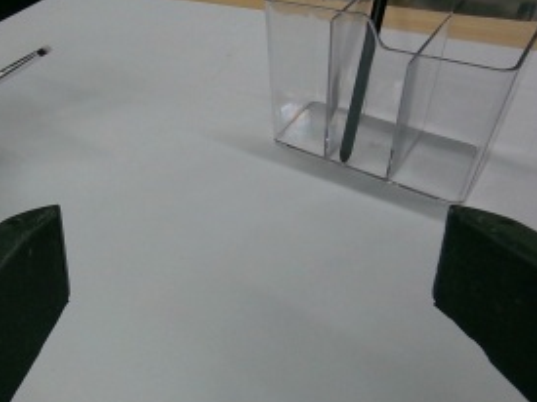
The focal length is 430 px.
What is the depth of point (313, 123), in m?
0.267
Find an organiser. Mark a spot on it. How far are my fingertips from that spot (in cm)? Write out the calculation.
Where the fingertips would meet: pixel (245, 221), depth ≈ 11.2 cm
Organiser: pixel (463, 20), depth ≈ 23.0 cm
Forward = object depth − fingertip depth = 23.0 − 11.2 = 11.8 cm
Right of the fingertips ≈ 12.9 cm
Down from the fingertips ≈ -10.3 cm
Total distance = √(forward² + right² + down²) = √(11.8² + 12.9² + (-10.3)²) = 20.3 cm
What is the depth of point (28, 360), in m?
0.076
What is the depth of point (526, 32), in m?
0.212
